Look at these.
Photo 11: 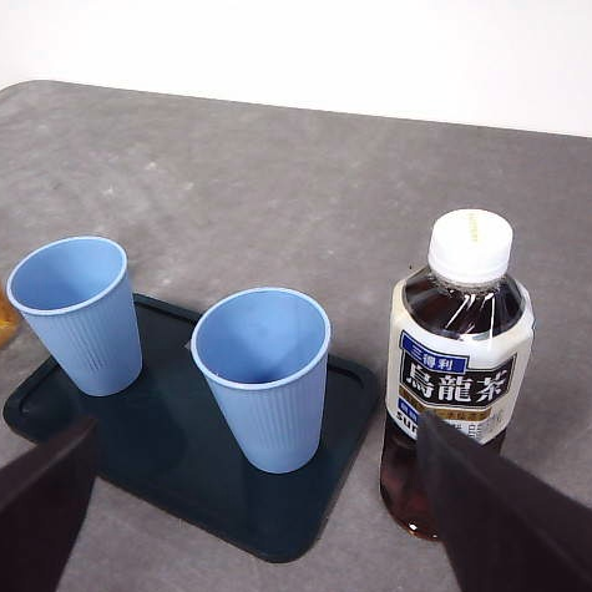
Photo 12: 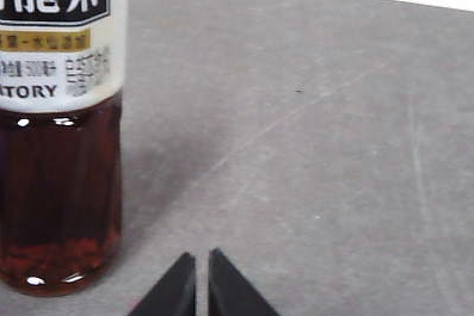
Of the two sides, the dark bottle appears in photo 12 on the left.
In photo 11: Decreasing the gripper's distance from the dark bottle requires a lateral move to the right.
